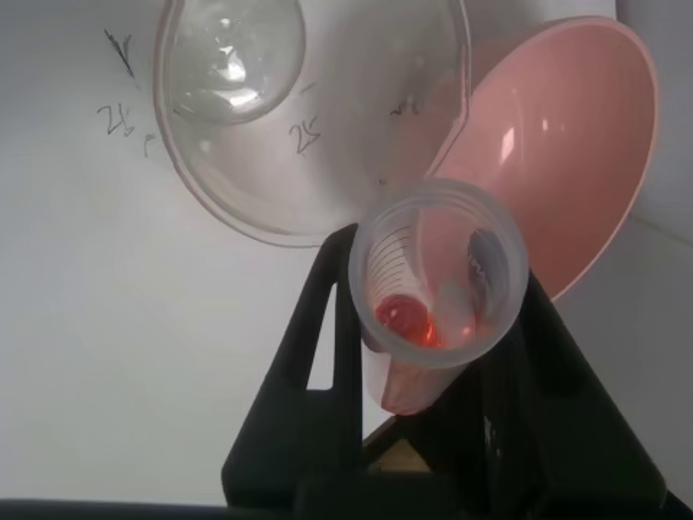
I'd like to know the distance between the spot at pixel (244, 153) and the spot at pixel (169, 298). (Unit: mm) 80 mm.
Please tell me the depth of the spot at pixel (169, 298) as seen from the camera. (Unit: mm) 236 mm.
What's the camera's distance to the spot at pixel (640, 224)? (Unit: mm) 395 mm.
How much extra depth does the spot at pixel (36, 494) have over the spot at pixel (653, 106)? (Unit: mm) 34 mm.
